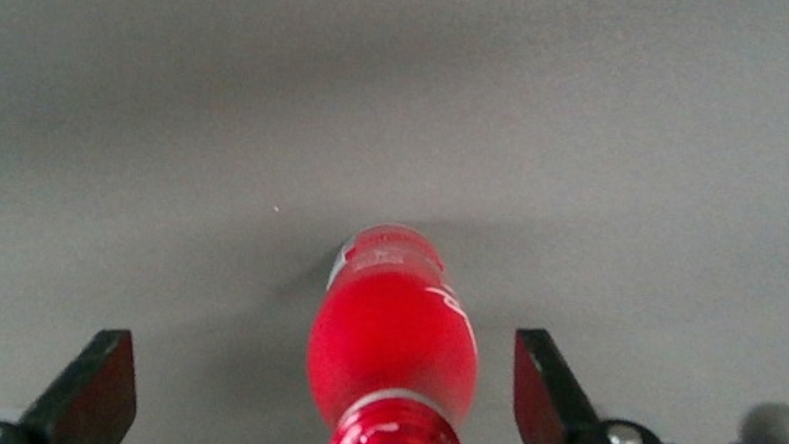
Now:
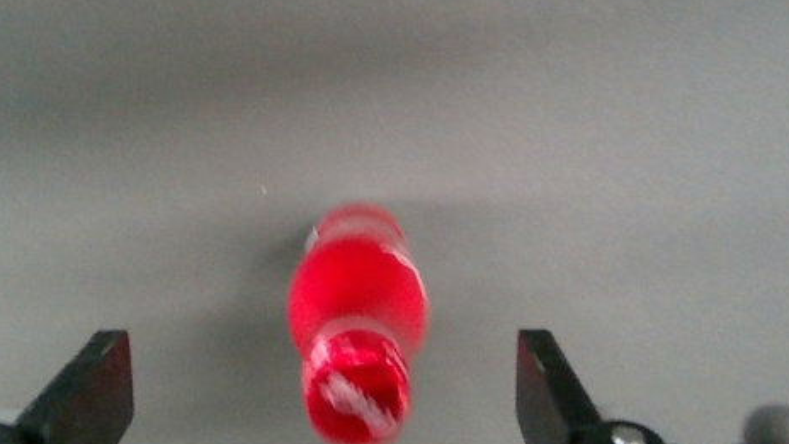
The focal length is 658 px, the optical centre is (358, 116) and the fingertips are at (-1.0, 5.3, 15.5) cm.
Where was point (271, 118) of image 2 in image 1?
[283, 125]
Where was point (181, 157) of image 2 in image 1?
[187, 169]
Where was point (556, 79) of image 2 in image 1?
[606, 73]
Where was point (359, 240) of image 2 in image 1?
[397, 272]
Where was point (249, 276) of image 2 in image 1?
[265, 296]
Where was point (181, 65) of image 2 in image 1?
[183, 69]
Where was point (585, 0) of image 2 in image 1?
out of view
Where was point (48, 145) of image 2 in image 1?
[45, 158]
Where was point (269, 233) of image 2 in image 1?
[284, 251]
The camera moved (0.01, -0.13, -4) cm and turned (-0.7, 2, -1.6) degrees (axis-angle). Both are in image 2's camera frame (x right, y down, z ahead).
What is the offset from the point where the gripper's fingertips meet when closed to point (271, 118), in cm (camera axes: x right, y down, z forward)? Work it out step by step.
Same point in image 1: (283, 125)
Lens distortion: small
With the camera's turn undone = (283, 125) rotated by (0.7, -2, 1.6) degrees = (260, 115)
Parallax in x = 260 - 271 = -11 px
Pixels from centre = 260 - 358 = -98 px
Depth = (focal length * move right - pixels from centre * move ahead) / parallax = (658 * 0.01 - (-98) * (-4)) / (-11) = (6.58 - 392) / (-11) = -385.42 / (-11) = 35.0 cm
Right of the camera = (x - centre x) * depth / focal length = (271 - 358) * 35.0 / 658 = -4.6 cm
Down from the camera = (y - centre y) * depth / focal length = (118 - 116) * 35.0 / 658 = 0.1 cm
Offset = (right, down, depth) - fingertips = (-4.6, 0.1, 35.0) - (-1.0, 5.3, 15.5) = (-3.6, -5.2, 19.5) cm
Would the fingertips close on that exact spot? no
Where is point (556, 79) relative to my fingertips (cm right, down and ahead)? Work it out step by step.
Same point in image 1: (606, 73)
Lens distortion: small
With the camera's turn undone = (606, 73) rotated by (0.7, -2, 1.6) degrees = (581, 72)
Parallax in x = 581 - 556 = 25 px
Pixels from centre = 581 - 358 = 223 px
Depth = (focal length * move right - pixels from centre * move ahead) / parallax = (658 * 0.01 - 223 * (-4)) / 25 = (6.58 - (-892)) / 25 = 898.58 / 25 = 35.9 cm
Right of the camera = (x - centre x) * depth / focal length = (556 - 358) * 35.9 / 658 = 10.8 cm
Down from the camera = (y - centre y) * depth / focal length = (79 - 116) * 35.9 / 658 = -2.0 cm
Offset = (right, down, depth) - fingertips = (10.8, -2.0, 35.9) - (-1.0, 5.3, 15.5) = (11.8, -7.3, 20.4) cm
Would the fingertips close on that exact spot? no
